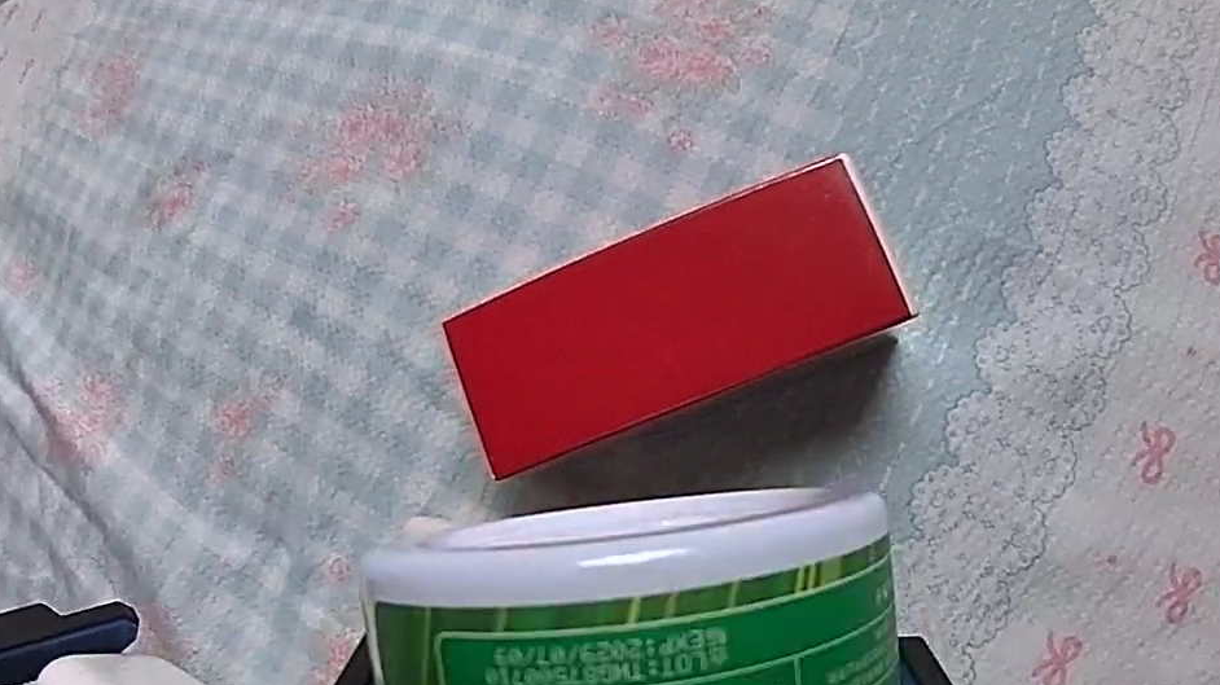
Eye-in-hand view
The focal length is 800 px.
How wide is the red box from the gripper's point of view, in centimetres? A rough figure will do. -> Best guess: 4 cm.
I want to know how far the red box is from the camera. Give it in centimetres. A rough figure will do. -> That's 17 cm.
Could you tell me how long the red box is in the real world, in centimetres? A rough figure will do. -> Somewhere around 10 cm.
